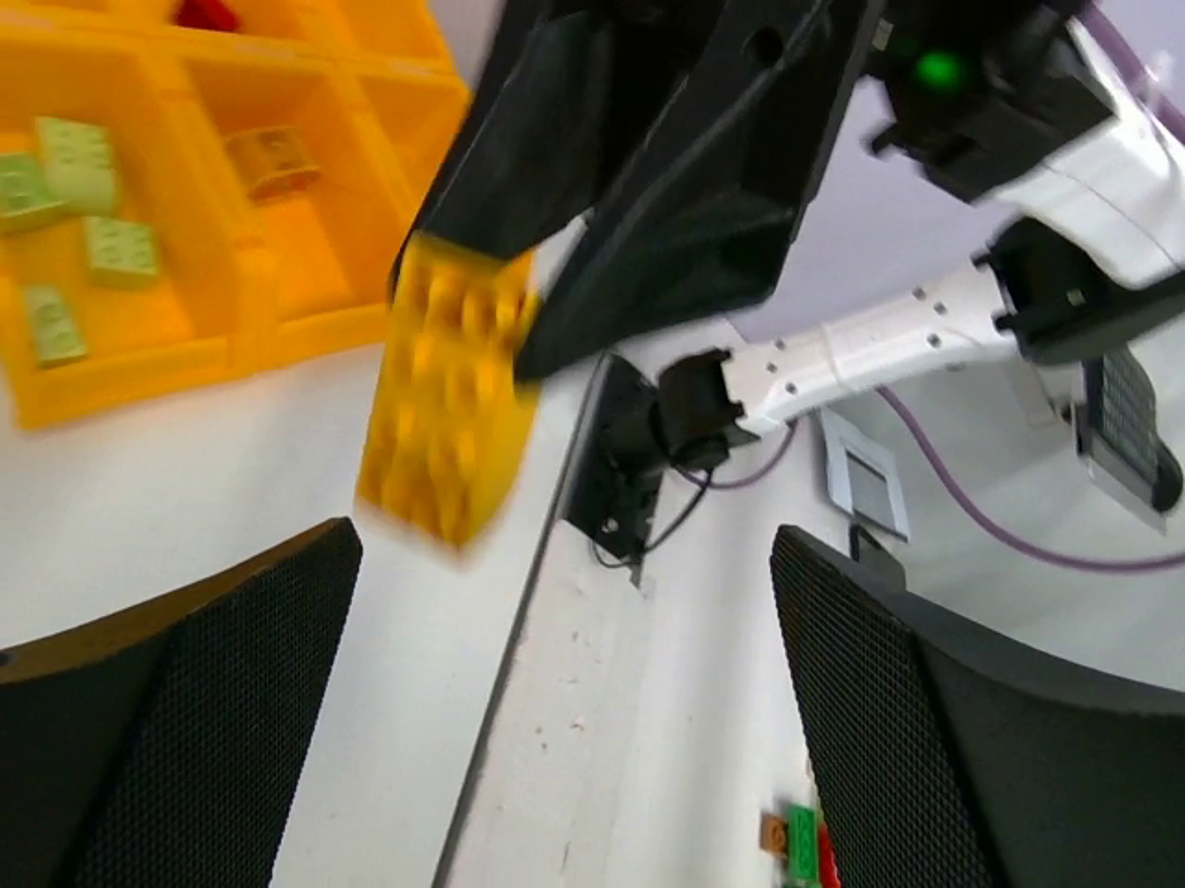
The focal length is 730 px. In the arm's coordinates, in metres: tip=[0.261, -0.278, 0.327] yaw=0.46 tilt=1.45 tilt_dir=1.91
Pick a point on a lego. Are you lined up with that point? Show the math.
Lego: at (76, 148)
Going straight down, the gripper lands at: (139, 713)
Gap right in the image ≈ -0.121 m
Gap up in the image ≈ 0.275 m
Image right, in the arm's axes = (cos(yaw), sin(yaw)) = (cos(0.46), sin(0.46)) = (0.896, 0.444)
Image up, in the arm's axes = (-sin(yaw), cos(yaw)) = (-0.444, 0.896)
Move = gap right × image right + gap up × image up = -0.121 × (0.896, 0.444) + 0.275 × (-0.444, 0.896) = (-0.231, 0.193) m
Goal = tip + move = (0.261, -0.278) + (-0.231, 0.193) = (0.030, -0.085) m
Distance to move = √((-0.231)² + 0.193²) = 0.301 m
Lined up (within 0.02 m)? 0.301 ≥ 0.02, so no
